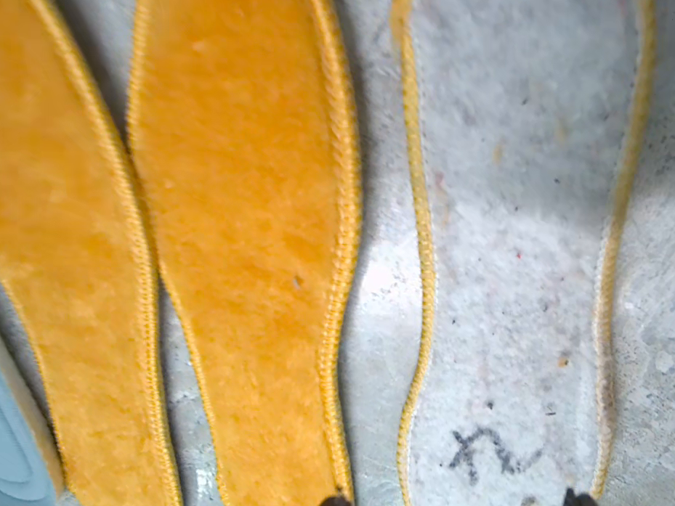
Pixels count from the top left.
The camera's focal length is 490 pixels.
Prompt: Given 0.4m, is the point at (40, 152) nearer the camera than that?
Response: yes

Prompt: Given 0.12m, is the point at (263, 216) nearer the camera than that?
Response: no

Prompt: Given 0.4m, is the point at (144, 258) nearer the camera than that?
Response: yes

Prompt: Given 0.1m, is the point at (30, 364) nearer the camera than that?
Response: no

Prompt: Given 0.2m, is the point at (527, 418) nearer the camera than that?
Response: yes

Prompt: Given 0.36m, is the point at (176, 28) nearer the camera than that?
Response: yes

